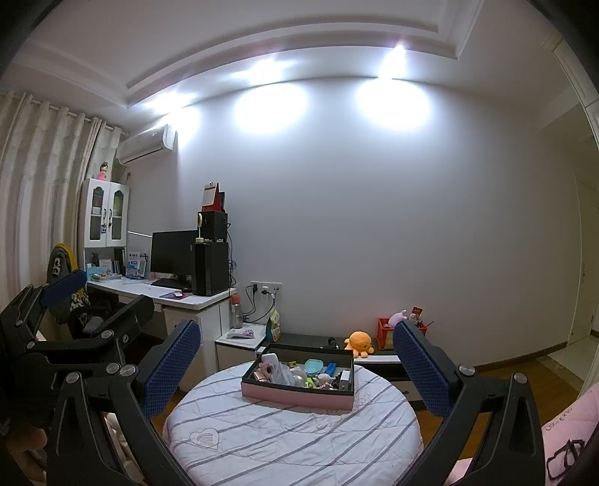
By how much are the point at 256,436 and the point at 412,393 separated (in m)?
1.248

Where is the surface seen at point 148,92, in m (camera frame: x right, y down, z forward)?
(-1.441, -1.607, 1.484)

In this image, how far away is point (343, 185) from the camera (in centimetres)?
157.5

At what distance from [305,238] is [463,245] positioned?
1227mm

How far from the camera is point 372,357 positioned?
1.260 metres

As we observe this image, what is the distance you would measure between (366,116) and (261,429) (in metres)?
1.950

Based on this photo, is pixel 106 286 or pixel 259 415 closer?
pixel 259 415

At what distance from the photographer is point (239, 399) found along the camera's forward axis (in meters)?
0.484

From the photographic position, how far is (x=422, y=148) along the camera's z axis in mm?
1436

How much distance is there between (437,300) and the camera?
146.9cm

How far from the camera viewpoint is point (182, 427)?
0.343 m

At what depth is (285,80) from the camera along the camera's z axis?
1.621 m

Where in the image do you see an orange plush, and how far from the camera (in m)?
(359, 343), 1.306 m

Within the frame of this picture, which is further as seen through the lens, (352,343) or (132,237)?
(132,237)

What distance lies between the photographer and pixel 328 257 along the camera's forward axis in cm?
161.8

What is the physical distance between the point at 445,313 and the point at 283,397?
1529 mm

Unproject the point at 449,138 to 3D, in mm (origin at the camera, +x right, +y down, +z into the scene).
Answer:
(1244, -954, 1377)

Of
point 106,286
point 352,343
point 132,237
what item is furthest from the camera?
point 132,237
